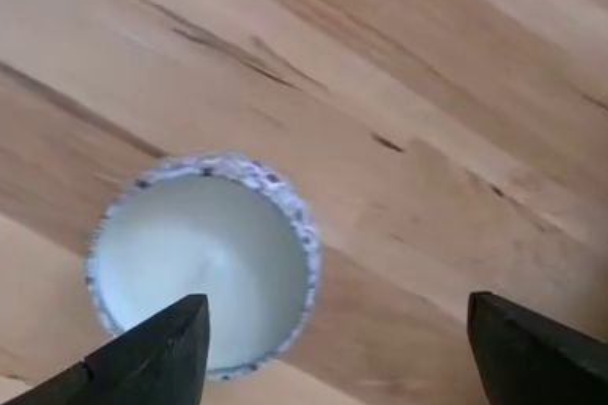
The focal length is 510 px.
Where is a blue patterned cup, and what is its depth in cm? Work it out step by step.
Pixel: (207, 230)
Edges: (106, 214), (313, 304)
Apparent size = √((313 − 106)² + (304 − 214)²) = 226 px
Physical size ≈ 5.7 cm
Depth = focal length × physical size / apparent size = 510 × 5.7 / 226 = 12.9 cm
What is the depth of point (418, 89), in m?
0.156
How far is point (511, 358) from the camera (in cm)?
8.9
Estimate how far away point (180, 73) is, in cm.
15.3
